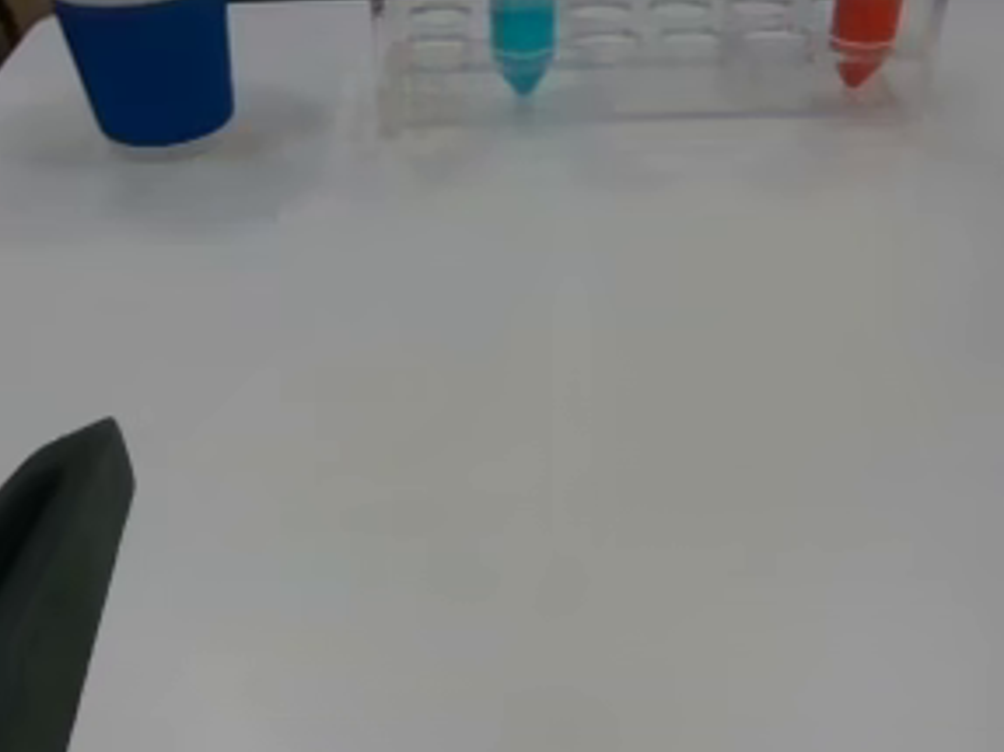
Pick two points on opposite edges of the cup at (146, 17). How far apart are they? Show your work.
Actual size ≈ 6.5 cm
Edge pixels: (59, 22), (227, 13)
Size in the image = sqrt((227 - 59)^2 + (22 - 13)^2) = 168 px
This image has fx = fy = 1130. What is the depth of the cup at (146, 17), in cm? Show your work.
Distance from the camera = focal length * actual size / size in the image = 1130 * 6.5 / 168 = 43.7 cm
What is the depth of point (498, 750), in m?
0.262
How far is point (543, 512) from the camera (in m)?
0.319
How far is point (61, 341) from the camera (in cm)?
38.7
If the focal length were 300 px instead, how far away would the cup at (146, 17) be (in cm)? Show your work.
Distance from the camera = focal length * actual size / size in the image = 300 * 6.5 / 168 = 11.6 cm
